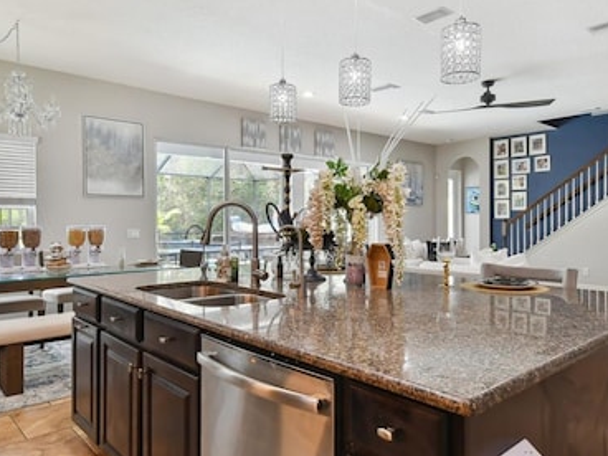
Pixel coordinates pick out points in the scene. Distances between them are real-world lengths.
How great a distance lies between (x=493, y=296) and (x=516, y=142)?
860cm

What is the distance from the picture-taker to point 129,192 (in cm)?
593

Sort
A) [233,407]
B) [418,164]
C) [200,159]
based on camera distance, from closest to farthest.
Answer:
[233,407]
[200,159]
[418,164]

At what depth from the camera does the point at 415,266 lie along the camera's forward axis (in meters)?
5.45

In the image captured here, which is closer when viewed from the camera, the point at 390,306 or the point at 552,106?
the point at 390,306

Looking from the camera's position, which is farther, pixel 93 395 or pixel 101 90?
pixel 101 90

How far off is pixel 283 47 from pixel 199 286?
9.75 ft

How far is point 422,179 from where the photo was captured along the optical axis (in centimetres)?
1005

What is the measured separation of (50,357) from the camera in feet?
13.9

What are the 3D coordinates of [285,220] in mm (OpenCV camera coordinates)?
(-96, -37, 2421)

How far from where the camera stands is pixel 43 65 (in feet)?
16.8

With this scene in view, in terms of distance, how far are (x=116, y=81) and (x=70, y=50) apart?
106 cm

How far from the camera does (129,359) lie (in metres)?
1.97

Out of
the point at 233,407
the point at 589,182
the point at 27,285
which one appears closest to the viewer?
the point at 233,407

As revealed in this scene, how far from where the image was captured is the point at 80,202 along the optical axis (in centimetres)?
557

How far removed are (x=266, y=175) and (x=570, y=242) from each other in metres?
4.90

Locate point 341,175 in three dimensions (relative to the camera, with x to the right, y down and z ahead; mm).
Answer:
(168, -236, 2200)

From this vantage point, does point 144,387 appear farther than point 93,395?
No

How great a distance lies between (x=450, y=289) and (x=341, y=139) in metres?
6.60

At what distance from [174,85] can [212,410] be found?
512 cm

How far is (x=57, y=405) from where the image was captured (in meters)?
3.12

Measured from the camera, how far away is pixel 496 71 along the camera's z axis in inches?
208

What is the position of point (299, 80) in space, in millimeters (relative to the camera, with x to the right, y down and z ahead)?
(-51, -1710, 5595)
